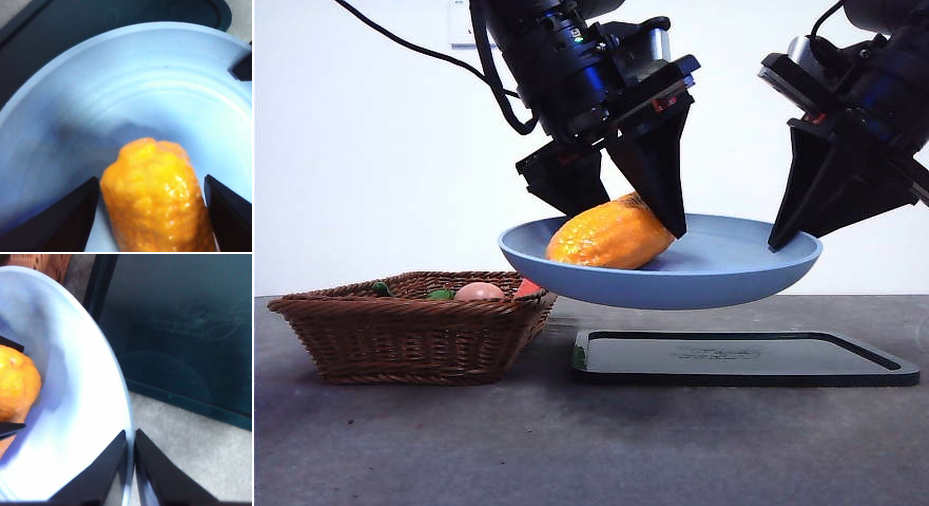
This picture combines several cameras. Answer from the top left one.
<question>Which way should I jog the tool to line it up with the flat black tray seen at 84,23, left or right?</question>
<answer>Left.</answer>
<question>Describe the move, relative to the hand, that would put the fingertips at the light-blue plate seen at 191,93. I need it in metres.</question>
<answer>Right by 0.023 metres, up by 0.037 metres and forward by 0.042 metres.</answer>
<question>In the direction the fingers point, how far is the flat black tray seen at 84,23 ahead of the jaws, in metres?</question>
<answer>0.156 metres.</answer>
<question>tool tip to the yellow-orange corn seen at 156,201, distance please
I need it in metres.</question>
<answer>0.023 metres.</answer>
